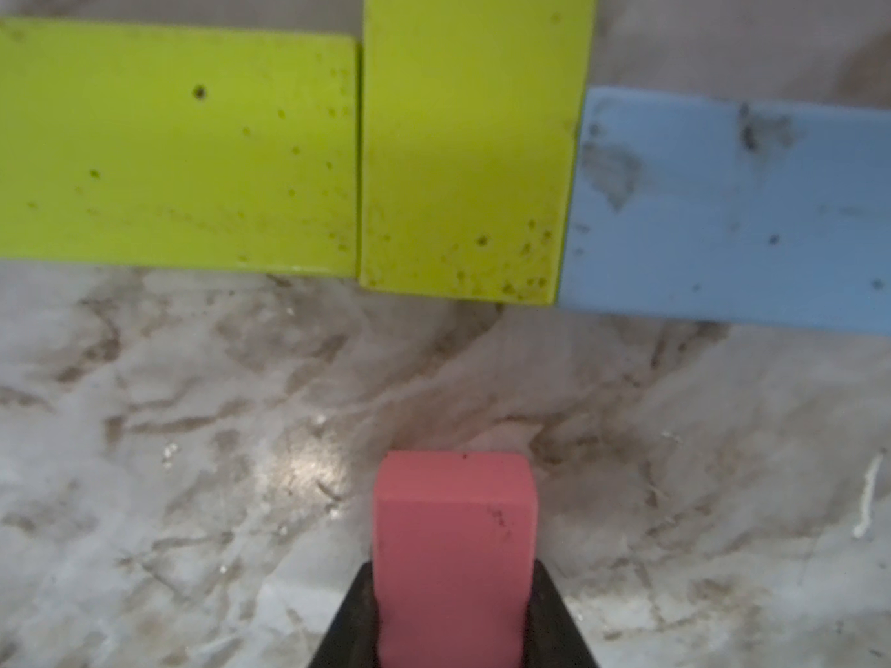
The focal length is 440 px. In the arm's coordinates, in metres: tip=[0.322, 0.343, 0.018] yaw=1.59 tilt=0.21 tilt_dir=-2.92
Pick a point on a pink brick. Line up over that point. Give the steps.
Pink brick: pixel (453, 544)
Going straight down, the gripper lands at: (456, 586)
Error right in the picture ≈ -0.001 m
Error up in the picture ≈ 0.023 m
Picture right, in the arm's axes = (cos(yaw), sin(yaw)) = (cos(1.59), sin(1.59)) = (-0.019, 1.000)
Picture up, in the arm's axes = (-sin(yaw), cos(yaw)) = (-1.000, -0.019)
Move = error right · picture right + error up · picture up = -0.001 · (-0.019, 1.000) + 0.023 · (-1.000, -0.019) = (-0.023, -0.001) m
New position = tip + move = (0.322, 0.343) + (-0.023, -0.001) = (0.299, 0.342) m
Length of the move = √((-0.023)² + (-0.001)²) = 0.023 m
Lined up before moving (within 0.02 m)? 0.023 ≥ 0.02, so no
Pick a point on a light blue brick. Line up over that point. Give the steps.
Light blue brick: pixel (781, 215)
Going straight down, the gripper lands at: (456, 586)
Error right in the picture ≈ 0.045 m
Error up in the picture ≈ 0.073 m
Picture right, in the arm's axes = (cos(yaw), sin(yaw)) = (cos(1.59), sin(1.59)) = (-0.019, 1.000)
Picture up, in the arm's axes = (-sin(yaw), cos(yaw)) = (-1.000, -0.019)
Move = error right · picture right + error up · picture up = 0.045 · (-0.019, 1.000) + 0.073 · (-1.000, -0.019) = (-0.074, 0.044) m
New position = tip + move = (0.322, 0.343) + (-0.074, 0.044) = (0.248, 0.387) m
Length of the move = √((-0.074)² + 0.044²) = 0.086 m
Lined up before moving (within 0.02 m)? 0.086 ≥ 0.02, so no
